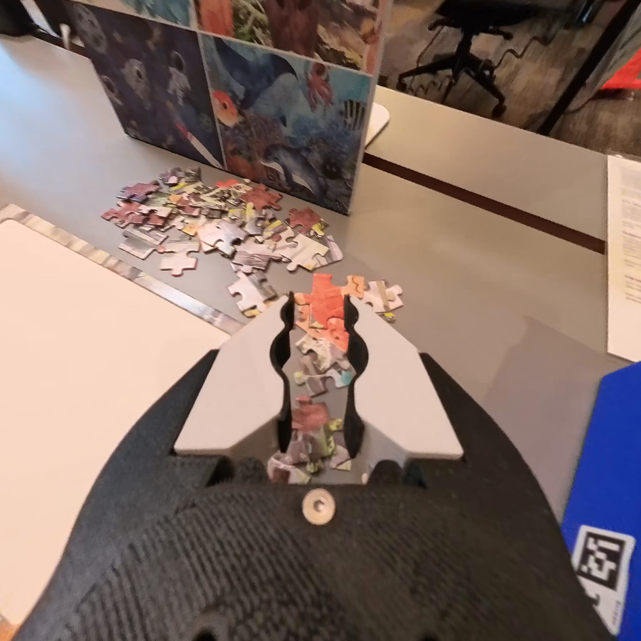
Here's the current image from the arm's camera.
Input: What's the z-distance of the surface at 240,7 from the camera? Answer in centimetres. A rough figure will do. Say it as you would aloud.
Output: Nineteen centimetres
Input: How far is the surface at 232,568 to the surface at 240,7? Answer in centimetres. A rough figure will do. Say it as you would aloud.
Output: Thirty centimetres
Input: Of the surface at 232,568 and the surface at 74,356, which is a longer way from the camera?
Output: The surface at 74,356
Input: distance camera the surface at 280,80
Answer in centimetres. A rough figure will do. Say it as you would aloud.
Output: Twenty-one centimetres
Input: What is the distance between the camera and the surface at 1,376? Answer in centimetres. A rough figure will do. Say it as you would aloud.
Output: Twenty centimetres
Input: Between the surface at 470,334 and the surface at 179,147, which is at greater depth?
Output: The surface at 179,147
